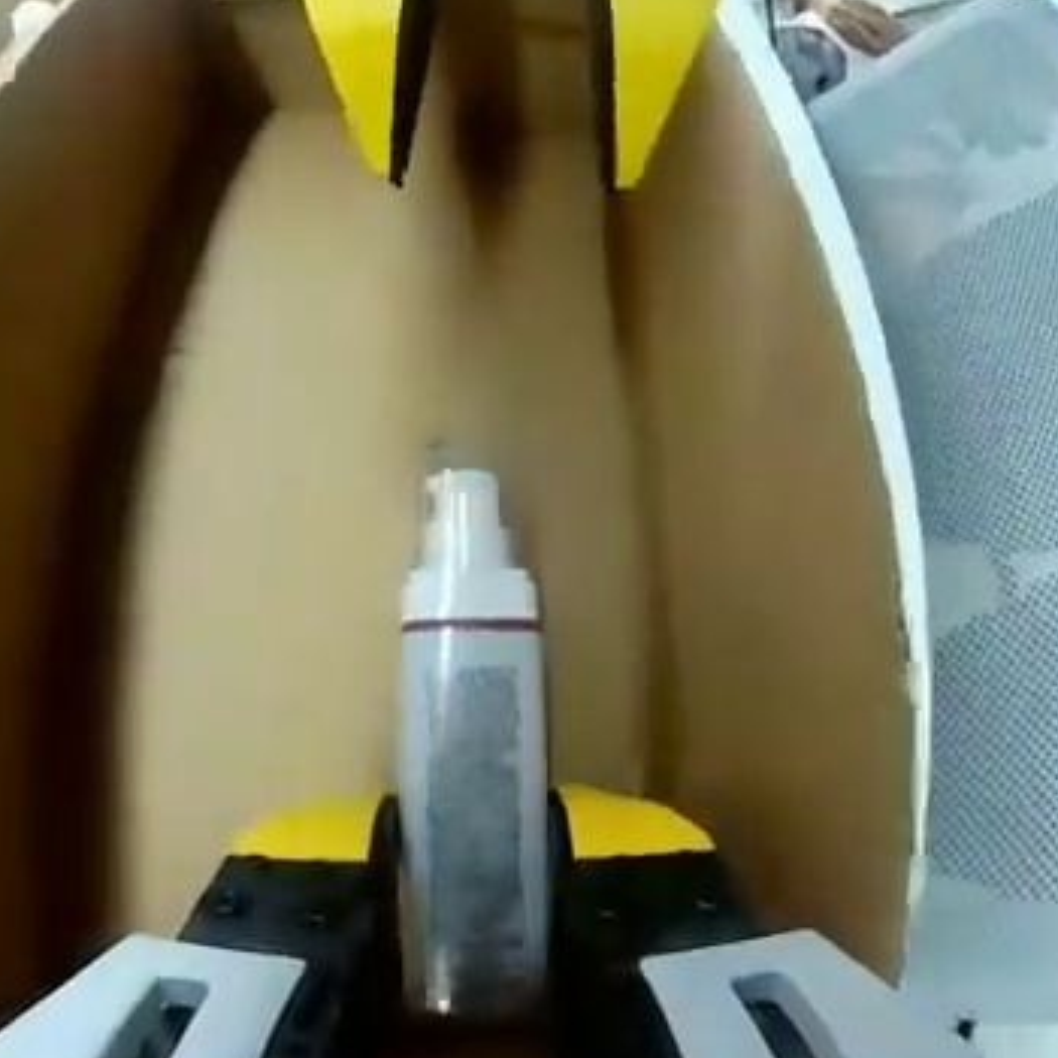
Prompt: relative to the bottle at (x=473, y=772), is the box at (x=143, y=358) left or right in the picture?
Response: Left

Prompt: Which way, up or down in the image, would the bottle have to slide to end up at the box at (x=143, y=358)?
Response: Up

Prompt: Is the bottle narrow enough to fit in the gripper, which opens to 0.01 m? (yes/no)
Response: No

